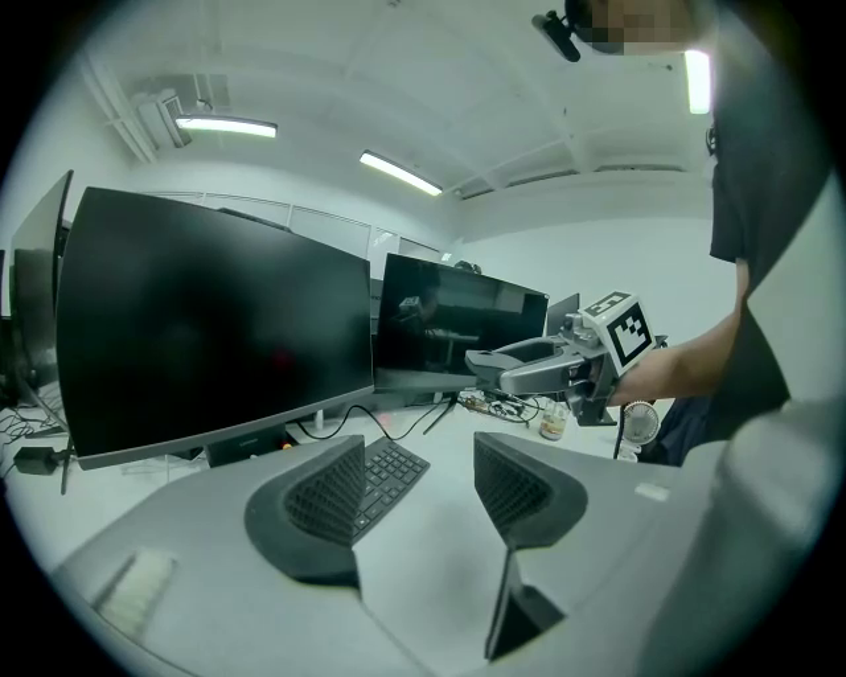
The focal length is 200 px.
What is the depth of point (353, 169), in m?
2.441
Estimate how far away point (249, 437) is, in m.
0.288
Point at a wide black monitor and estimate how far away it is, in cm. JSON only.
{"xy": [439, 311], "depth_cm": 54.0}
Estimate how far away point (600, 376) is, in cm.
16.8
